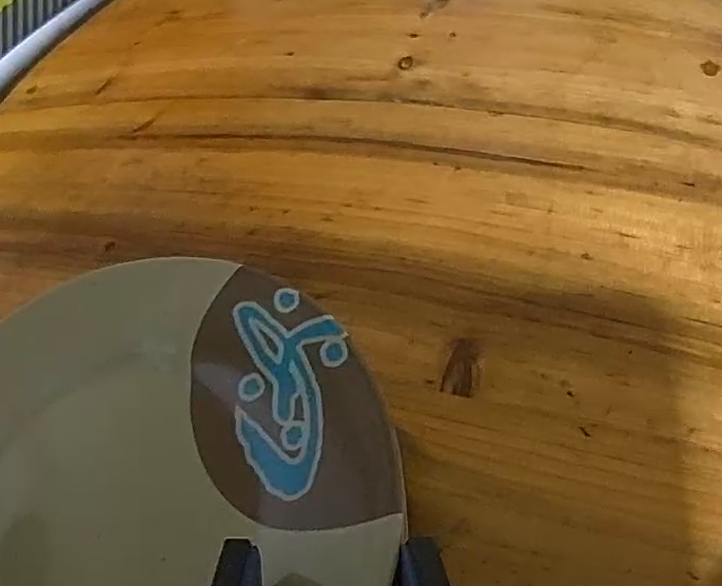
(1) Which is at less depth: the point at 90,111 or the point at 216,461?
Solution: The point at 216,461.
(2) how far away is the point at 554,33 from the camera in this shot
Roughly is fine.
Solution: Approximately 29 cm.
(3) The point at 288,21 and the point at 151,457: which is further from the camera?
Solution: The point at 288,21.
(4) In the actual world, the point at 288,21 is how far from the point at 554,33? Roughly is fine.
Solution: Approximately 15 cm.
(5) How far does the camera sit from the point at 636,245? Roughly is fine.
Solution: Approximately 20 cm.
